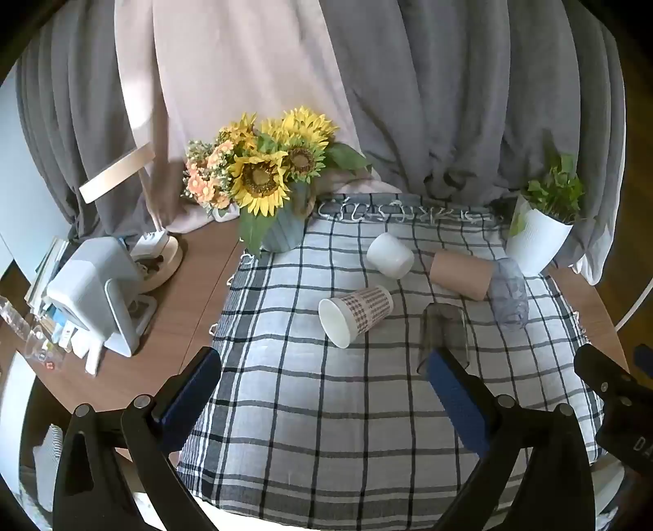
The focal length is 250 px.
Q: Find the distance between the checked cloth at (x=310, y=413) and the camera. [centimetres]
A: About 29.0 centimetres from the camera.
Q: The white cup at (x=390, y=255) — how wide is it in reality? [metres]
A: About 0.083 metres, judging by the image.
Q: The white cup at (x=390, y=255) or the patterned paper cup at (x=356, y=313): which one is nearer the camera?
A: The patterned paper cup, I think.
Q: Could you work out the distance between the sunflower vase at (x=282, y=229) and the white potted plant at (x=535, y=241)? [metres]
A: About 0.504 metres, straight-line.
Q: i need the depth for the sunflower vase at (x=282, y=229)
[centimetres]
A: It's 46.1 centimetres away.
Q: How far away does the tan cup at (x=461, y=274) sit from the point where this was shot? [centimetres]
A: 36.9 centimetres.
